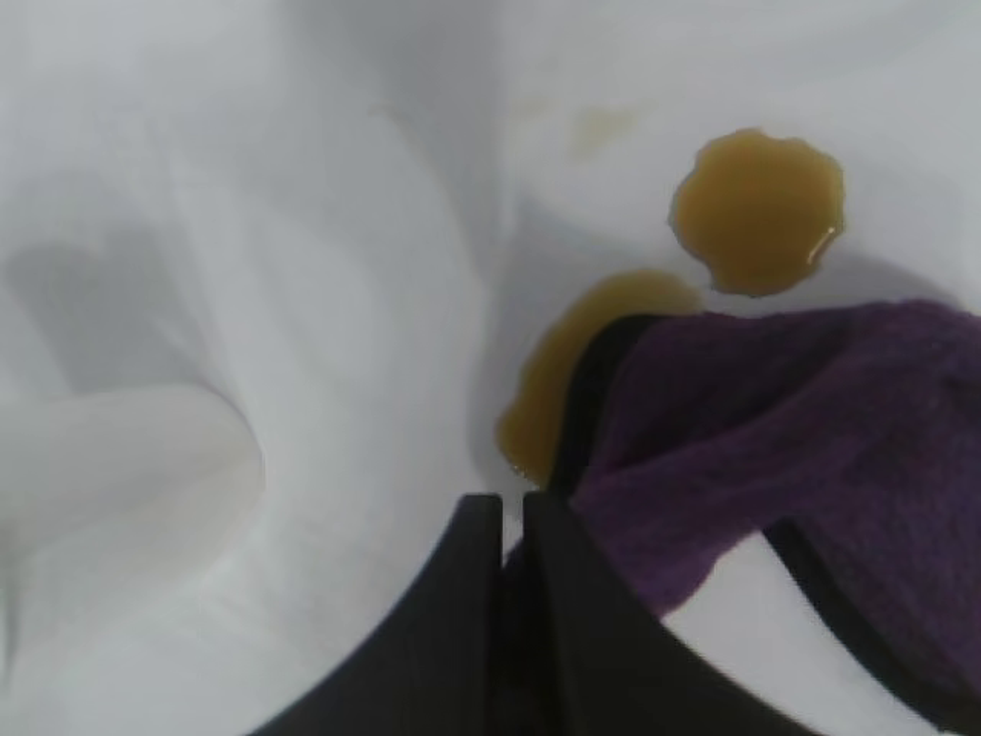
The amber stain at pixel (757, 213) measures 29 millimetres across.
